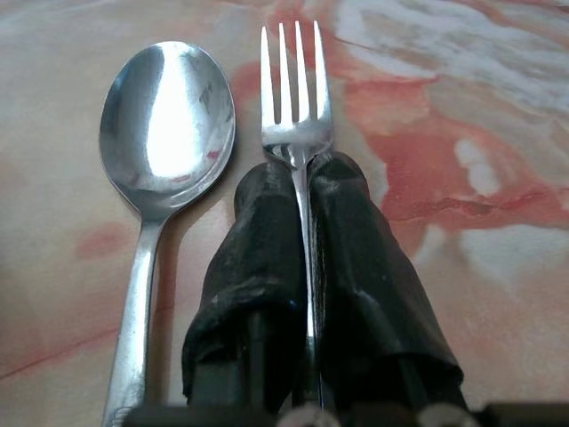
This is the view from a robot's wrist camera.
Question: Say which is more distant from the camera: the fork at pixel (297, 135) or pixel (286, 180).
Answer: fork at pixel (297, 135)

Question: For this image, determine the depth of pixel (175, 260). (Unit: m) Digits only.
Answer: 0.095

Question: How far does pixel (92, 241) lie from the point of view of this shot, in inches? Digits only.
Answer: 3.9

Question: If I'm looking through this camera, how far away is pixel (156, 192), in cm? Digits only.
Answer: 10.0

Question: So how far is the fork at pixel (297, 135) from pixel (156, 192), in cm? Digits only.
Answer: 5.2

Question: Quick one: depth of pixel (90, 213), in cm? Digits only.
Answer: 10.4

